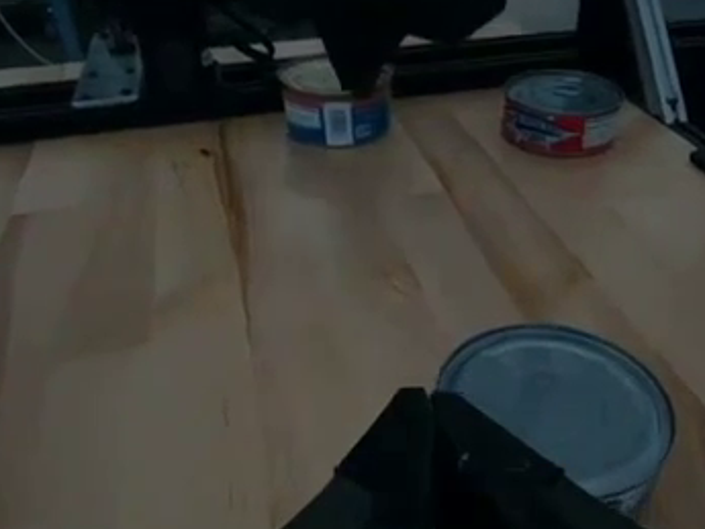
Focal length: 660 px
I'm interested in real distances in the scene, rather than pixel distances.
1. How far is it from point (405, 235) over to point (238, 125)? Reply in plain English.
roughly 20.9cm
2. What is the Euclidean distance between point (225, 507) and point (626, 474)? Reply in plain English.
It's about 14.4cm.
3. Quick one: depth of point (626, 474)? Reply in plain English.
It's roughly 21.2cm from the lens.
